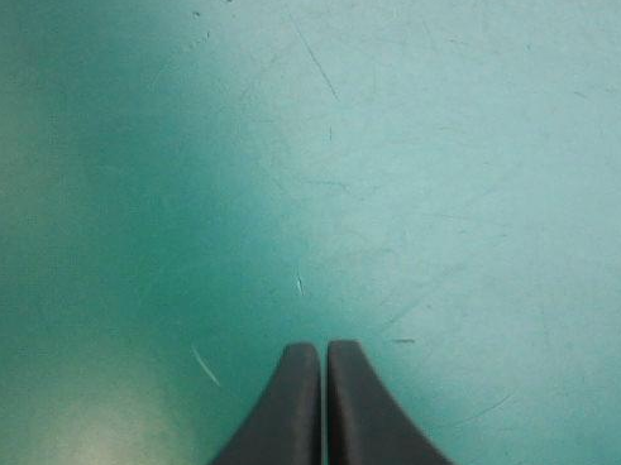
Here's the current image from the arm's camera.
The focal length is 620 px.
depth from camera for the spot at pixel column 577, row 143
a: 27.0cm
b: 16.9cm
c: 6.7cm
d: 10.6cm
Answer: a
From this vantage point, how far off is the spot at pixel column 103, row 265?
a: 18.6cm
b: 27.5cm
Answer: b
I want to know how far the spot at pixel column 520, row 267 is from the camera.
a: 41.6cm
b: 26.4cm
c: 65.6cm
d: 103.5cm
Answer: b
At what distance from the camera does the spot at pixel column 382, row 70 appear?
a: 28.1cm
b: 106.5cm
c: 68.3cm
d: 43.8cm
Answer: a
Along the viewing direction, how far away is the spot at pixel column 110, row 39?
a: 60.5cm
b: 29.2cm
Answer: b
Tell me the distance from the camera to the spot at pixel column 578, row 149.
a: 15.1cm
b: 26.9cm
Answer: b
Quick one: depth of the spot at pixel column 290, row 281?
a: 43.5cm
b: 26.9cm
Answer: b
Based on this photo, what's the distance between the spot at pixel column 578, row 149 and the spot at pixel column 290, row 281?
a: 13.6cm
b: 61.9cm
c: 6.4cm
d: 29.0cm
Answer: a
